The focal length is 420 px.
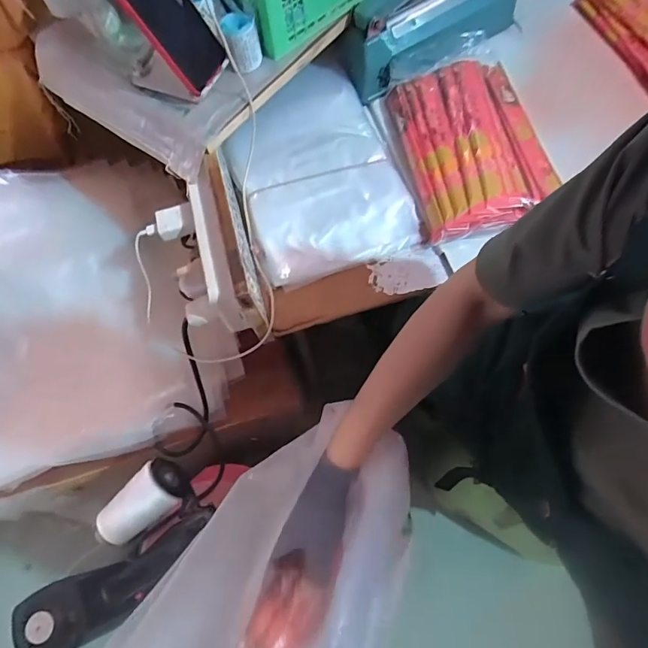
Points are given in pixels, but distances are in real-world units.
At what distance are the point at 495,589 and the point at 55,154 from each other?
1.17 m

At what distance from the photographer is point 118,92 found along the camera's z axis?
575 millimetres

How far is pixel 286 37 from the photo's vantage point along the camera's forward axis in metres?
0.55

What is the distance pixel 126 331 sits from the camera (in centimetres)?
67.9

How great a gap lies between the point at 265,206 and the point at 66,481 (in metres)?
0.51

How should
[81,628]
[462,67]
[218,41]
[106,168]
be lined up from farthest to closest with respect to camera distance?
[106,168]
[462,67]
[218,41]
[81,628]

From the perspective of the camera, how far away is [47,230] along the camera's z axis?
70.3cm

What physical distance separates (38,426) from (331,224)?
0.51m

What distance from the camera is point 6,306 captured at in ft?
2.16

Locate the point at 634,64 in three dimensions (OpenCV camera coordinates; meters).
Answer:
(0.445, -0.373, 0.609)

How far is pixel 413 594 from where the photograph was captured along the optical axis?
66.0 centimetres

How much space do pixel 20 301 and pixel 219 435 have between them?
377 millimetres

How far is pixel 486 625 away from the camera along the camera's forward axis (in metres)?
0.64

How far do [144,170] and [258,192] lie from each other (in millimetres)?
355

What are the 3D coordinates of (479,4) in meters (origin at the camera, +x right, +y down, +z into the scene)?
(0.223, -0.459, 0.608)

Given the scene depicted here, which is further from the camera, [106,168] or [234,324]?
[106,168]

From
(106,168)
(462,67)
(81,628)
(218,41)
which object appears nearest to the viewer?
(81,628)

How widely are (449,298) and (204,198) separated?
0.32 meters

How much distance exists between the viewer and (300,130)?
59.9 centimetres

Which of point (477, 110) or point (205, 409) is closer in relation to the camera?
point (477, 110)

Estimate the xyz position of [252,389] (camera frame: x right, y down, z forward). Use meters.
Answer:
(-0.114, 0.104, 0.672)

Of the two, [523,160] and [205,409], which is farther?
[205,409]

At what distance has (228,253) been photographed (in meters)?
0.47
